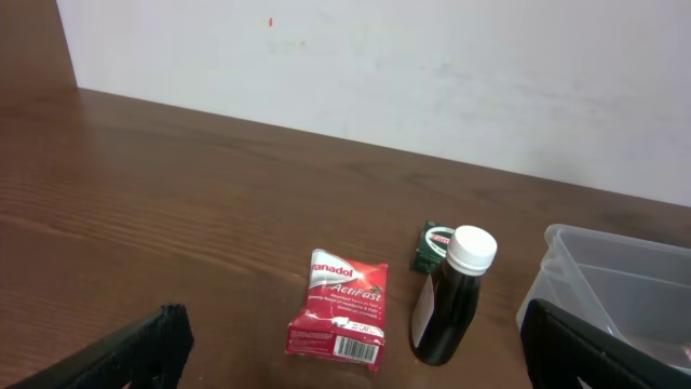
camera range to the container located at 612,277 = 28.5 centimeters
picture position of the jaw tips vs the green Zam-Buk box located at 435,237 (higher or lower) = lower
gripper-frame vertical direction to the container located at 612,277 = down
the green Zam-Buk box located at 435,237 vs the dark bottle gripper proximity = the dark bottle
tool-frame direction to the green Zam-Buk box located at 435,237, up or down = down
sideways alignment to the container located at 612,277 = right: 21.7 centimeters
